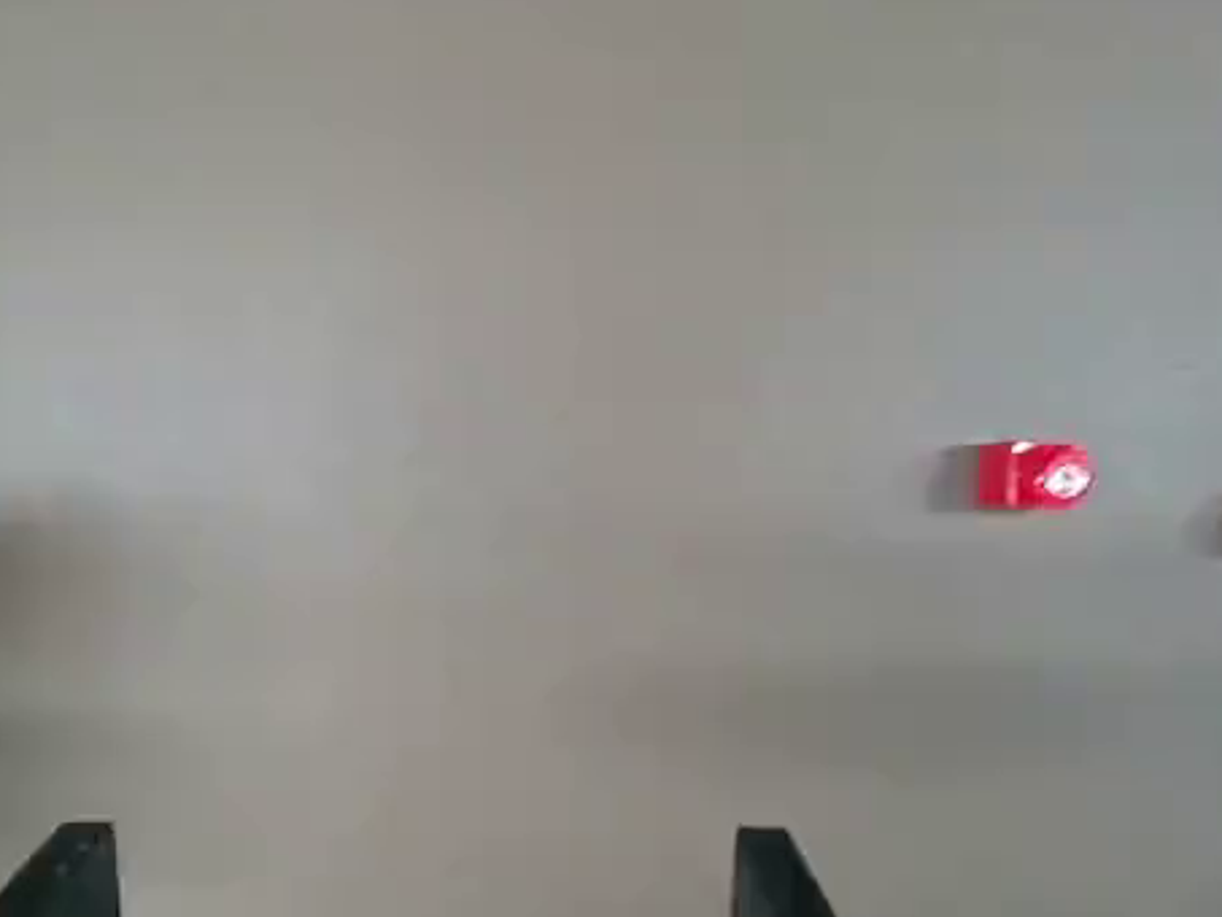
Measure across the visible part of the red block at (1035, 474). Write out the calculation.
True size ≈ 3.2 cm
Edges: (1035, 440), (1035, 508)
Apparent size = 508 - 440 = 68 px
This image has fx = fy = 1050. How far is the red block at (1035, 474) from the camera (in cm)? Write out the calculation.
Distance = focal length · true size / apparent size = 1050 · 3.2 / 68 = 49.4 cm
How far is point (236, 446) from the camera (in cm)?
54.8
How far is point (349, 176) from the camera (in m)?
0.543
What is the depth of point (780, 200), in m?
0.534
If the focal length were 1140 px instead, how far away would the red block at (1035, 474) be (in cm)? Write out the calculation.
Distance = focal length · true size / apparent size = 1140 · 3.2 / 68 = 53.6 cm
